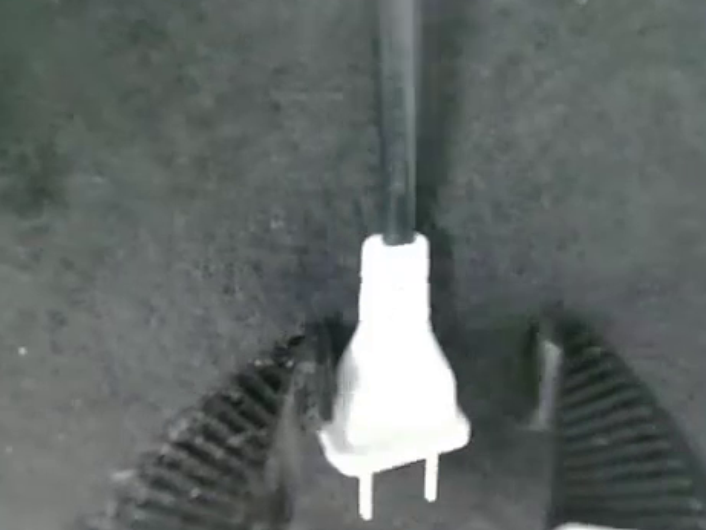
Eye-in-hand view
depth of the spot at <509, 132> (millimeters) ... 95
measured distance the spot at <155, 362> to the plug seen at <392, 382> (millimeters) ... 44
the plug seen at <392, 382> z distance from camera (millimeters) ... 111
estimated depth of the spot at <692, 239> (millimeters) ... 100
